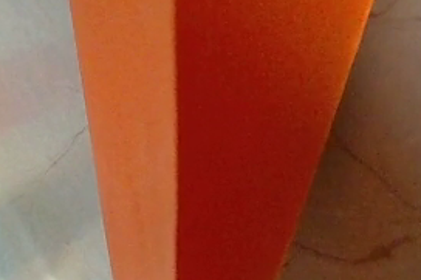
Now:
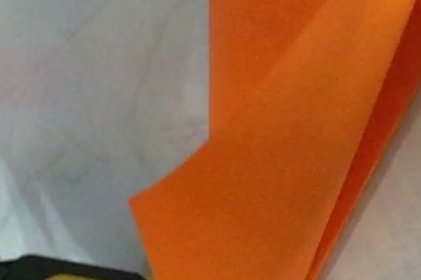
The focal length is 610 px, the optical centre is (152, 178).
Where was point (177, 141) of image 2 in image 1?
out of view
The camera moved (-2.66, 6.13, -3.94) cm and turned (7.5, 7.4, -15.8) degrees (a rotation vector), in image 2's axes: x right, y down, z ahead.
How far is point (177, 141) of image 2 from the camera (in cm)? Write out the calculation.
In image 1: out of view, so can't triangulate
Estimated depth ~ 18.0 cm
